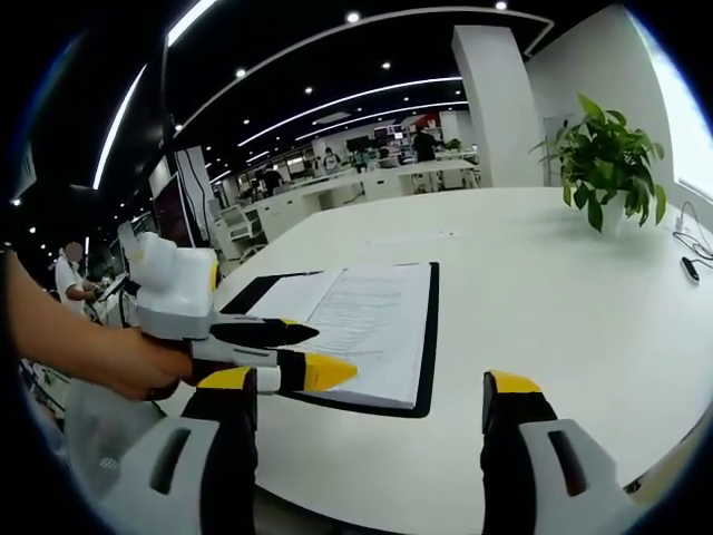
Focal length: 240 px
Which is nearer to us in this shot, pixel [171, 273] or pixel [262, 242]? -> pixel [171, 273]
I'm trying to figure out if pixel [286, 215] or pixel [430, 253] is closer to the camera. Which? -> pixel [430, 253]
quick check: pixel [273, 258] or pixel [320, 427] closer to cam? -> pixel [320, 427]
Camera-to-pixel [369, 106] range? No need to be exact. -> 521 cm
